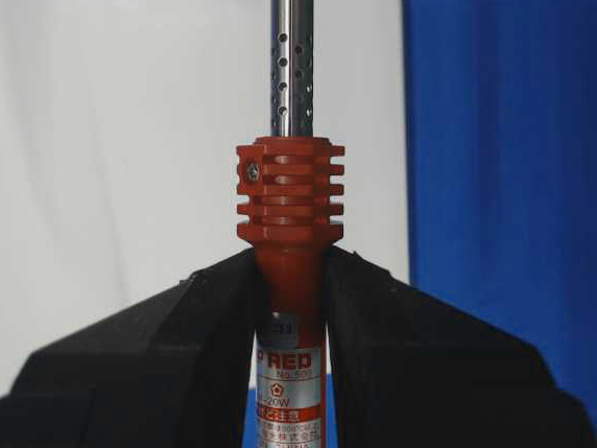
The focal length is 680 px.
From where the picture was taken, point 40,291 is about 12.9 inches away.
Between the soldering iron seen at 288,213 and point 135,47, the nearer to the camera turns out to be the soldering iron seen at 288,213.
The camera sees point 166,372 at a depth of 3.0 inches.
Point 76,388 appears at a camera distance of 2.9 inches.
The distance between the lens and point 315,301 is 5.9 inches.
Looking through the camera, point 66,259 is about 12.9 inches away.
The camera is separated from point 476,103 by 14.5 inches.
